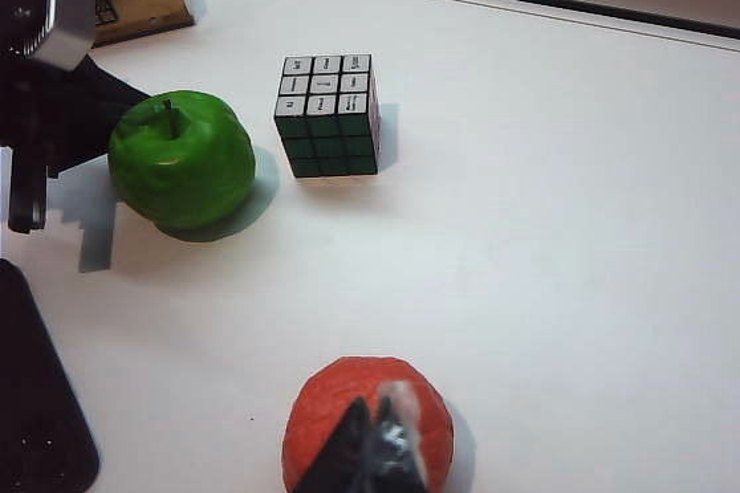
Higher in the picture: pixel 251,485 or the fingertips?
the fingertips
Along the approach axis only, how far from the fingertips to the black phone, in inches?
4.4 inches
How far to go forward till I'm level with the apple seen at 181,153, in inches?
8.8 inches
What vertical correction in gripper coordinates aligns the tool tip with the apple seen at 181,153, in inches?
down 3.2 inches
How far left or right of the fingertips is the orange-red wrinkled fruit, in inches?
left 1.0 inches
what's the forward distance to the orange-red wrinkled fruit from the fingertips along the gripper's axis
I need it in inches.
4.2 inches
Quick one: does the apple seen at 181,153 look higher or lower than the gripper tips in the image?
higher
